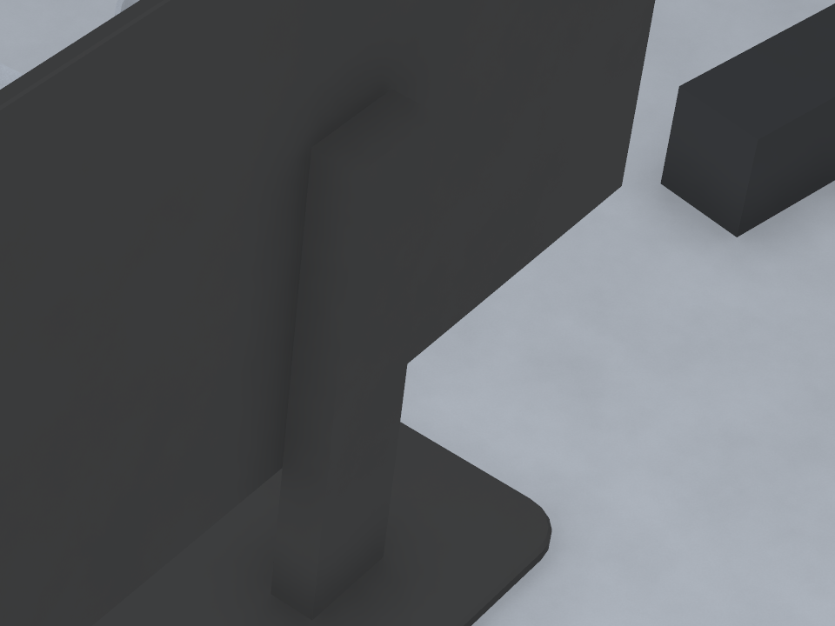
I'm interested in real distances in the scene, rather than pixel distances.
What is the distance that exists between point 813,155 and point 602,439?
245 mm

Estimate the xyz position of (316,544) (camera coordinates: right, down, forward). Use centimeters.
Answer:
(-4.6, 10.6, 137.2)

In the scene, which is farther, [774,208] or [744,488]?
[774,208]

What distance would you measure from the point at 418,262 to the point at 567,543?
0.220m

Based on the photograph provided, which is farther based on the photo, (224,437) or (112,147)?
(224,437)

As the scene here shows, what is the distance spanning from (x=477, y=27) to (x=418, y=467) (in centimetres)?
26.8

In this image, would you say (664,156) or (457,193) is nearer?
(457,193)

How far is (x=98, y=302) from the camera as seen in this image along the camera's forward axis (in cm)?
115.4

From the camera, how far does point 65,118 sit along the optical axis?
1.073 meters

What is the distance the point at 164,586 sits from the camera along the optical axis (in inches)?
55.55

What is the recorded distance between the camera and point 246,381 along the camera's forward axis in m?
1.291

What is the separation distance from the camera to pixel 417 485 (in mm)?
1477

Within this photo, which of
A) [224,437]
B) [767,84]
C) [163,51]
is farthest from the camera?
[767,84]

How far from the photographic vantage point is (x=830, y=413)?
1.560 m

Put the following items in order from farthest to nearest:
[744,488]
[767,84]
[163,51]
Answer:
[767,84]
[744,488]
[163,51]

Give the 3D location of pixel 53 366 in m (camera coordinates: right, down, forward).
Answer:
(-0.140, 0.021, 1.149)

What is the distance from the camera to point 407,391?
1.542 meters

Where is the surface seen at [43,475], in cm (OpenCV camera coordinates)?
(-14.8, 6.4, 118.2)

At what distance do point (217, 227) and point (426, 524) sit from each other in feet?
0.985

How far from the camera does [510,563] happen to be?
144.3 centimetres

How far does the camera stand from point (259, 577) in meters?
1.421

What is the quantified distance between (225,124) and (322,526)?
0.848 ft

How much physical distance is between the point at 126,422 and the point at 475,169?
0.245m
